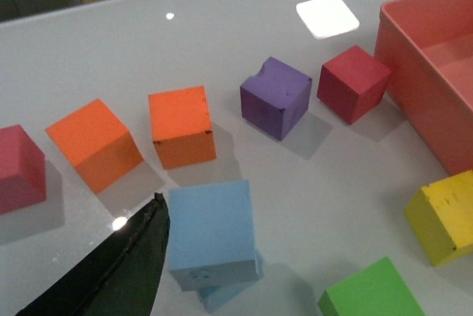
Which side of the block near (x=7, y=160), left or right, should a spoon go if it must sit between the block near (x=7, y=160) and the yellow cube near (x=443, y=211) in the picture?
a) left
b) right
b) right
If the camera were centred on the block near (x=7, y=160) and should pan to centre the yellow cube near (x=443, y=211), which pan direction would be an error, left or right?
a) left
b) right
a) left
